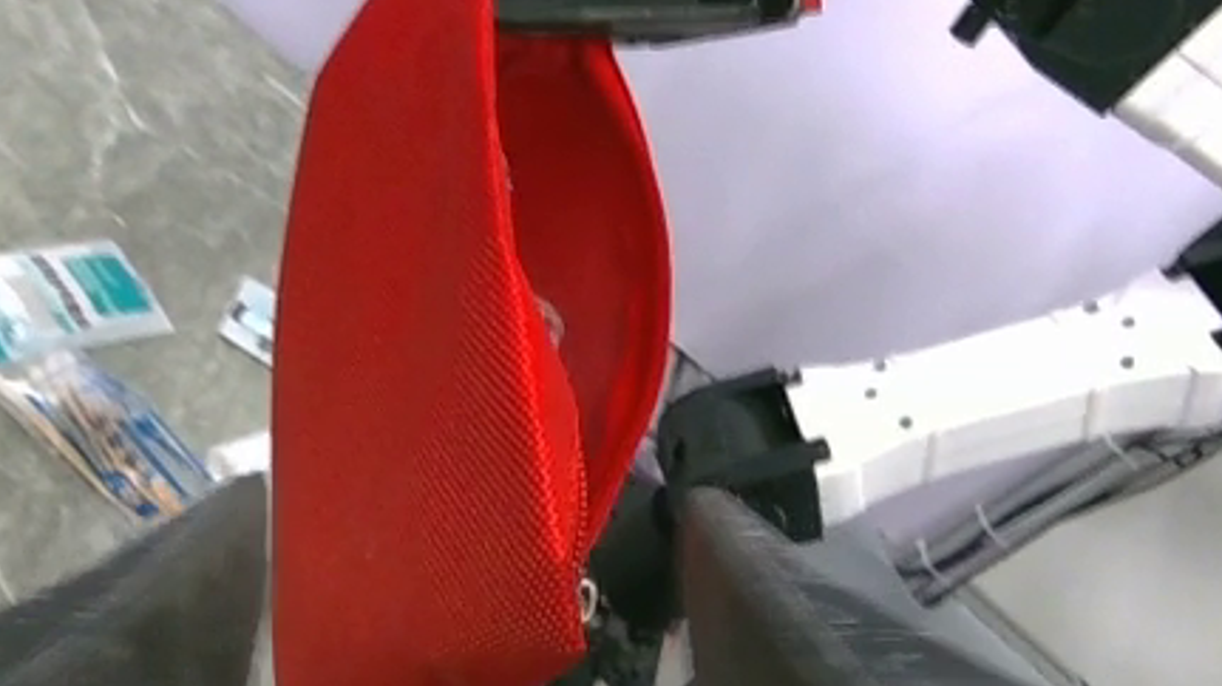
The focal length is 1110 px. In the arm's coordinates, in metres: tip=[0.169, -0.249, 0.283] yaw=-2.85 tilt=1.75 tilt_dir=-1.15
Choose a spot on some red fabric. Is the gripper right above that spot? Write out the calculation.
Red fabric: pixel (474, 177)
Spot straight below the gripper: below the image
Error right in the image ≈ -0.015 m
Error up in the image ≈ 0.046 m
Image right, in the arm's axes = (cos(yaw), sin(yaw)) = (cos(-2.85), sin(-2.85)) = (-0.958, -0.287)
Image up, in the arm's axes = (-sin(yaw), cos(yaw)) = (0.287, -0.958)
Move = error right × image right + error up × image up = -0.015 × (-0.958, -0.287) + 0.046 × (0.287, -0.958) = (0.028, -0.040) m
Target = tip + move = (0.169, -0.249) + (0.028, -0.040) = (0.197, -0.289) m
Length of the move = √(0.028² + (-0.040)²) = 0.049 m
Lined up (within 0.02 m)? 0.049 ≥ 0.02, so no
